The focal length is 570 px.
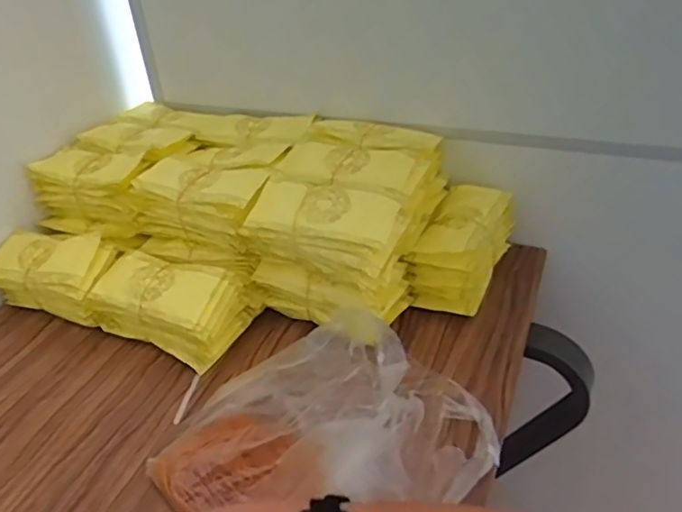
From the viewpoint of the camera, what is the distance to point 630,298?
3.930 ft

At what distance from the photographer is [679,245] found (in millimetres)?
1013

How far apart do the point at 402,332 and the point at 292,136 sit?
317 millimetres

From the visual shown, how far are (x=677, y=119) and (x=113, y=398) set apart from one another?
704 millimetres

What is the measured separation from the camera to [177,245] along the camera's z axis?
0.752 meters

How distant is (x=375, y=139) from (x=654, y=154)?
367 mm

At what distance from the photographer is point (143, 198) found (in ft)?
2.401

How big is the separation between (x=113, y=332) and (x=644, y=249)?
35.75 inches

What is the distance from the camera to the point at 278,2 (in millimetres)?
841

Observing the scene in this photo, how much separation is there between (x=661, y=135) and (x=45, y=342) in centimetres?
82.2

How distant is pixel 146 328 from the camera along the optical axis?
0.681m

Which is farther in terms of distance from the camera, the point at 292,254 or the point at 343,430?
the point at 292,254

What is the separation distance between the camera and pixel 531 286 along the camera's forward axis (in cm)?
76.7

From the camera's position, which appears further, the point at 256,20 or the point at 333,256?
the point at 256,20

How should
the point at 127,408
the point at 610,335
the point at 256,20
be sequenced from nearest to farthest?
the point at 127,408, the point at 256,20, the point at 610,335

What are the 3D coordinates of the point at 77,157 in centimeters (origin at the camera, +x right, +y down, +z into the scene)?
(-38.7, -14.5, 81.0)

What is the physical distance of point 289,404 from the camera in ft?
1.934

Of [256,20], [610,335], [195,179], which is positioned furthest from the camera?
[610,335]

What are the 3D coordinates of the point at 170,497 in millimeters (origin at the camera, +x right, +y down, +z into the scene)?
(-158, 223, 514)

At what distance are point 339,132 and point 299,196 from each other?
6.35 inches

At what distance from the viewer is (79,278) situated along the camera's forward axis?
0.698 m

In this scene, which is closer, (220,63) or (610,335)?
(220,63)

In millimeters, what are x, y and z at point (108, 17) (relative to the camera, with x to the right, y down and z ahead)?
(-378, -387, 897)
